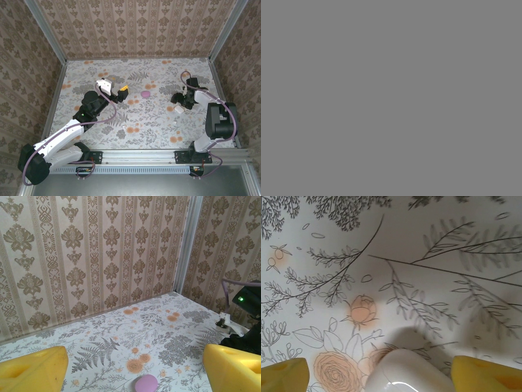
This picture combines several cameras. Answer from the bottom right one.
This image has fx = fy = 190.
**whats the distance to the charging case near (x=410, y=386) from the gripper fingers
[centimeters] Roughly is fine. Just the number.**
2

